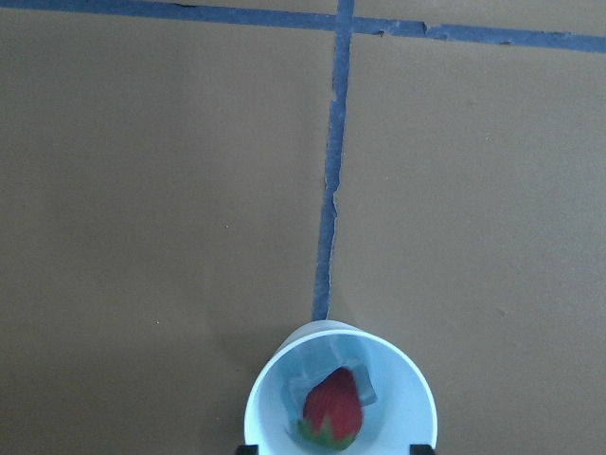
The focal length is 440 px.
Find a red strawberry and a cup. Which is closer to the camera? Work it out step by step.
Red strawberry: pixel (331, 424), depth: about 22.7 cm
Cup: pixel (401, 417), depth: about 20.4 cm
Comparison: 20.4 < 22.7
Closer to the camera: cup
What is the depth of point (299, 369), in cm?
24.8
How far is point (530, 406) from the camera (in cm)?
25.7
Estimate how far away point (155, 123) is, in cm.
26.0
